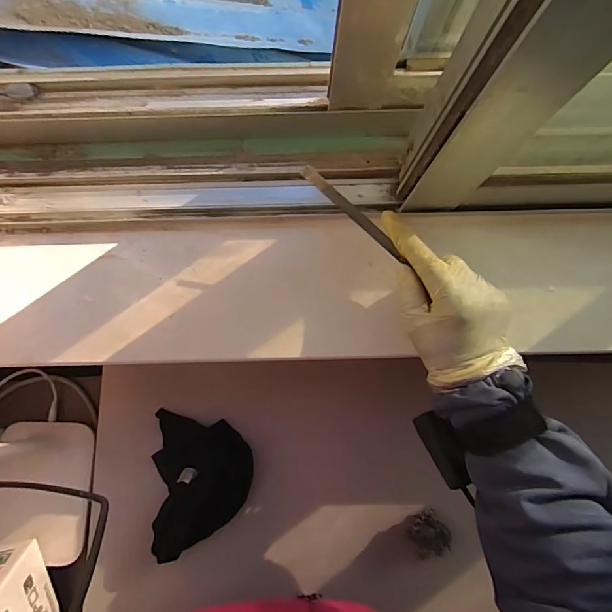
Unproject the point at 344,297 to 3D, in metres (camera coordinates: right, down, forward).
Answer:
(0.036, -0.008, 0.401)

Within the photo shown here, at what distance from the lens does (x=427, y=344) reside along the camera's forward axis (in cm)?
36.2

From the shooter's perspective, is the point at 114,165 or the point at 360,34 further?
the point at 114,165

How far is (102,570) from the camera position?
0.485m

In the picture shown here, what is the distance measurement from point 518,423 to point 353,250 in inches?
7.99

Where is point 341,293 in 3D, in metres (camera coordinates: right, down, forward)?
(0.034, -0.012, 0.402)

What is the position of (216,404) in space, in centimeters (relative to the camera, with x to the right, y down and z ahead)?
(-14.4, 15.7, 67.1)

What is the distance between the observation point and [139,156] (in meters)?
0.429

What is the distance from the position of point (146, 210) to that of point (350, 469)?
471 millimetres

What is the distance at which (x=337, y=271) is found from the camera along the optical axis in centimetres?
40.4

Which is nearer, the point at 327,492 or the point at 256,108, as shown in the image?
the point at 256,108

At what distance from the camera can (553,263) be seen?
409 millimetres

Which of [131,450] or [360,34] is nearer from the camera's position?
[360,34]

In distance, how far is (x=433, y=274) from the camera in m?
0.348

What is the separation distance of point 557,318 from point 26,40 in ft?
2.168

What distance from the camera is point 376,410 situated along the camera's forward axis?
0.631 meters

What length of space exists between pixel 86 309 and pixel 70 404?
0.710 feet

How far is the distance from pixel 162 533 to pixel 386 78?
0.522 metres

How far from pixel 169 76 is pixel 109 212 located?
0.492 ft

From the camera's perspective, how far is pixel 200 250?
1.329 ft

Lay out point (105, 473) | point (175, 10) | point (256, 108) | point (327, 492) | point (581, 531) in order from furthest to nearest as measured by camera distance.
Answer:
point (327, 492) > point (175, 10) > point (105, 473) > point (256, 108) > point (581, 531)

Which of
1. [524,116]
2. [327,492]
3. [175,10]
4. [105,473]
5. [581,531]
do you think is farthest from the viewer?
[327,492]

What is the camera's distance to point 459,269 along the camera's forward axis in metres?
0.353
